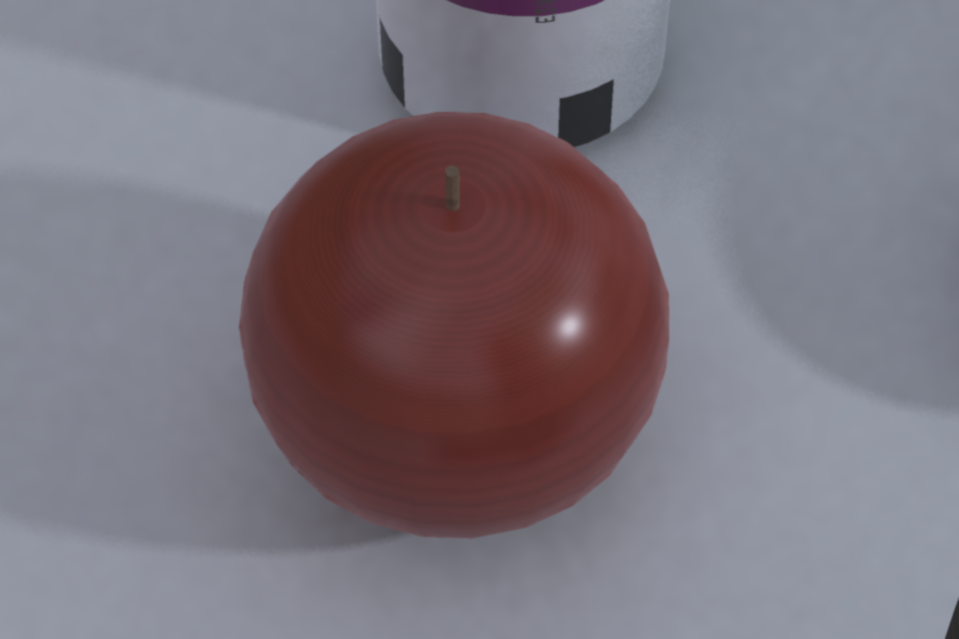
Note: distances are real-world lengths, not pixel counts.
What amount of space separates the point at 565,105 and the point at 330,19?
73 millimetres

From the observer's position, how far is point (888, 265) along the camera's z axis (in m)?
0.534

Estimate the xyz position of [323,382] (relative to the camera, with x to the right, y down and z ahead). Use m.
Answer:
(-0.029, 0.012, 0.445)

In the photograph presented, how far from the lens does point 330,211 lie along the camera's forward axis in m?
0.452

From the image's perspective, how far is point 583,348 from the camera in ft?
1.456

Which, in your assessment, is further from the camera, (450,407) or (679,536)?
(679,536)

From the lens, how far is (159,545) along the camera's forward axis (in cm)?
49.4

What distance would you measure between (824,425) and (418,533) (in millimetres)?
97

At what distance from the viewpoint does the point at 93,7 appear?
577 mm

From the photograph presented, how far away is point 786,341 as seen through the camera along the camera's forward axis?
52.2 cm

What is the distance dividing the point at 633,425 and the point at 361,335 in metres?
0.059

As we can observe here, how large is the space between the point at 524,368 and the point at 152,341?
0.115 metres

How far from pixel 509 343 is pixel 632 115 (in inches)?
4.99

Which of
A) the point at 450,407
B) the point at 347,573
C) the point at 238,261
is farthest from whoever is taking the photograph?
the point at 238,261

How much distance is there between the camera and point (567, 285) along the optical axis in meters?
0.443

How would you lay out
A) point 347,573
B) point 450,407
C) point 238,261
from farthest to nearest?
point 238,261, point 347,573, point 450,407

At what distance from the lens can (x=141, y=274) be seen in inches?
20.97

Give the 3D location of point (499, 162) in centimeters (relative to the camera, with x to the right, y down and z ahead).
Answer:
(0.4, -2.9, 45.4)

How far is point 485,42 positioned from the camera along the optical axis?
1.686ft

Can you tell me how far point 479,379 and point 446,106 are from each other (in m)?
0.115

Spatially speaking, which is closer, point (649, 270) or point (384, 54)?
point (649, 270)

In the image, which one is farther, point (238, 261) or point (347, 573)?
point (238, 261)

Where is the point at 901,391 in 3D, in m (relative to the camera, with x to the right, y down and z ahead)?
(0.089, 0.015, 0.515)
